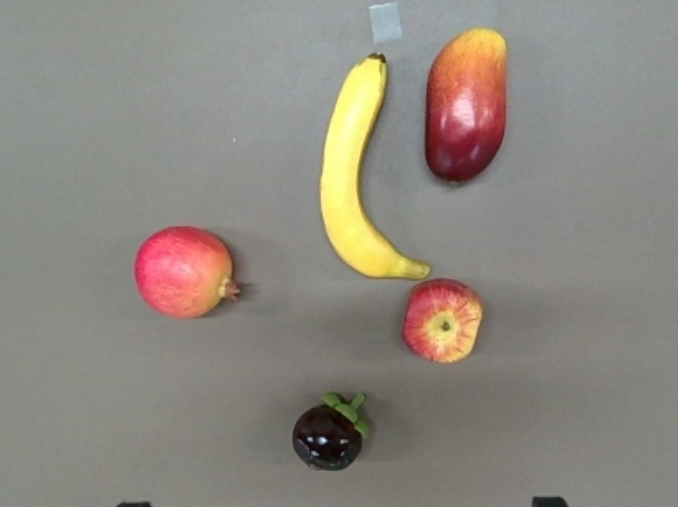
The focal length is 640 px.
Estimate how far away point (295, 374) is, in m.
0.591
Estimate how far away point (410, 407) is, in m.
0.593
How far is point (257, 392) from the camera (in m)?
0.596
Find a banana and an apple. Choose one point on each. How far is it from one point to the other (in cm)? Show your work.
Banana: pixel (354, 236), depth: about 52.9 cm
Apple: pixel (442, 319), depth: about 51.0 cm
Offset in the image plane: about 9.7 cm
Depth offset = 52.9 - 51.0 = 1.9 cm
Straight-line distance = sqrt(offset in the image plane^2 + depth offset^2) = sqrt(9.7^2 + 1.9^2) = 9.9 cm
